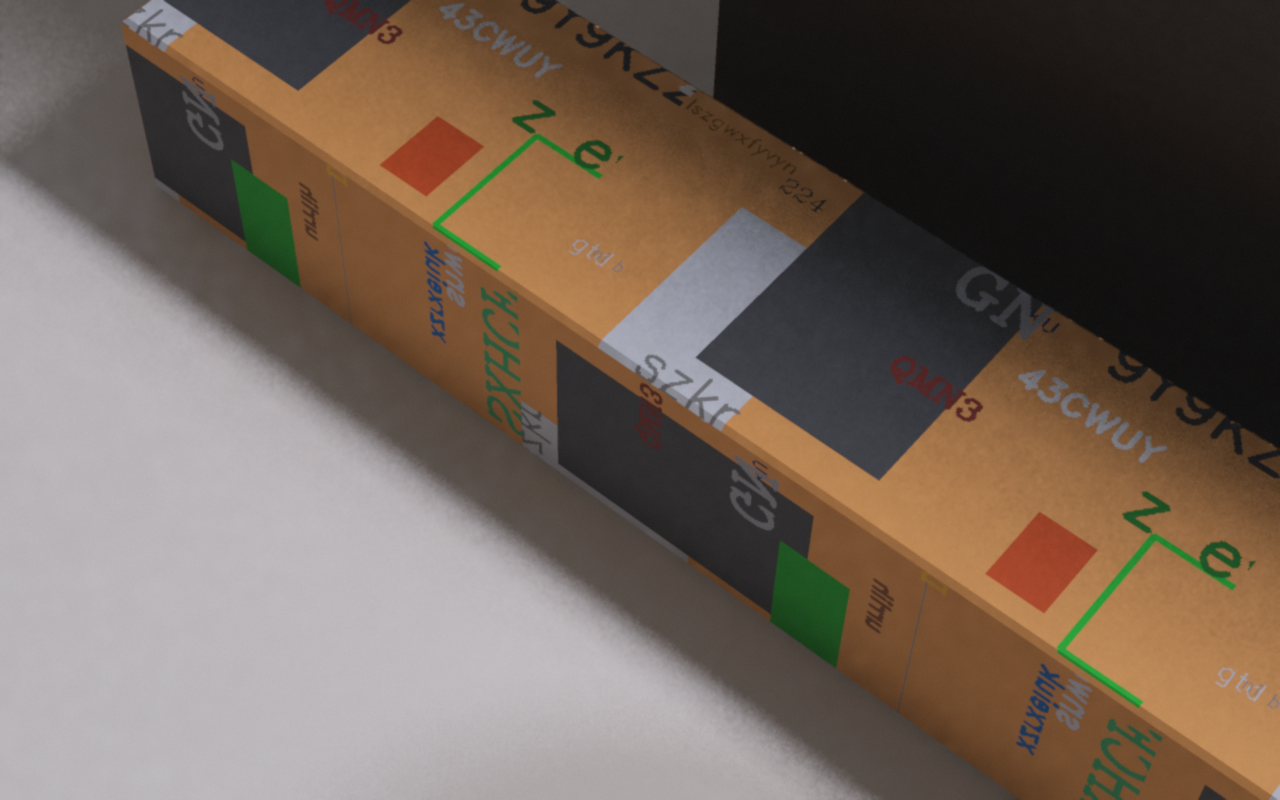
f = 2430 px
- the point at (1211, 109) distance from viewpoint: 301 millimeters.
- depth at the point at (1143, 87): 306 millimeters.
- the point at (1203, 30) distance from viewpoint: 293 millimeters.
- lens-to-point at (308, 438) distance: 343 millimeters.
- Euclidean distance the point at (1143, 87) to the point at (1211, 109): 9 millimeters.
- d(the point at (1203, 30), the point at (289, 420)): 137 millimeters.
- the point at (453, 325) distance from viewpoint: 331 millimeters.
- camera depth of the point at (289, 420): 344 millimeters.
